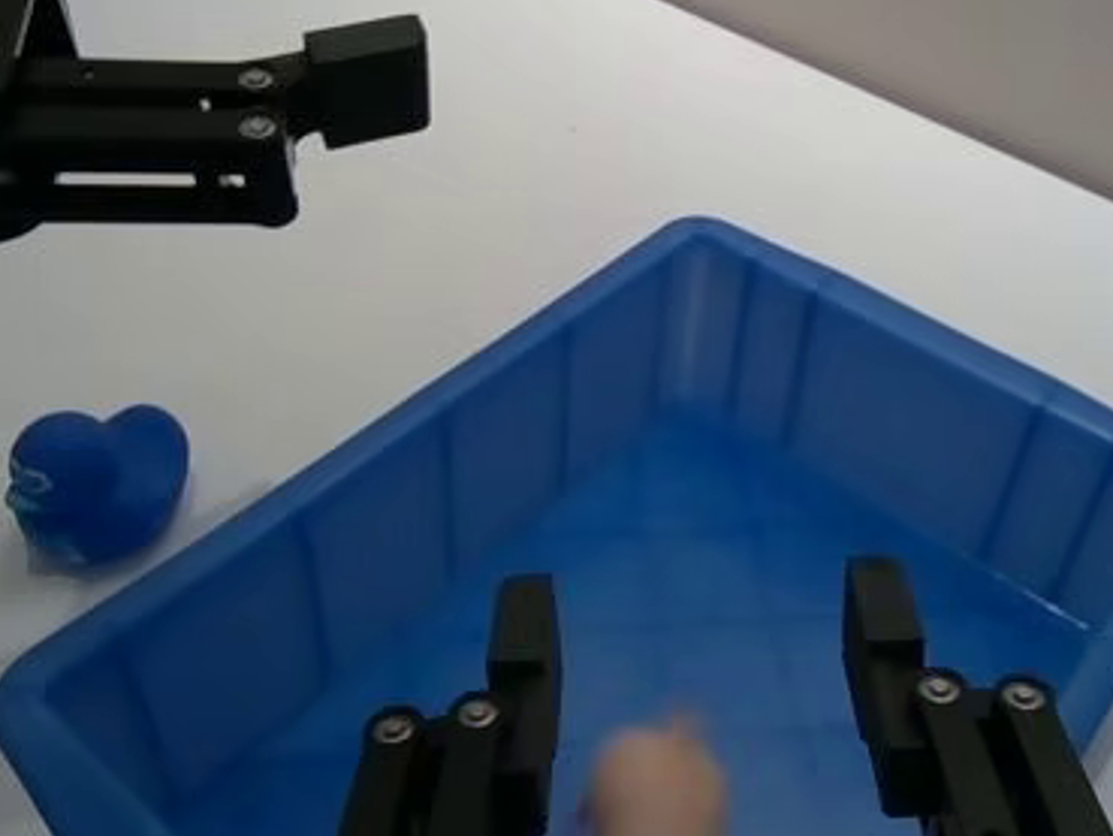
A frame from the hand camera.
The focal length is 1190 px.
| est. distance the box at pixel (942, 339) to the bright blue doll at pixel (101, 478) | 244 mm |
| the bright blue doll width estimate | 48 mm |
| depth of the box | 347 mm |
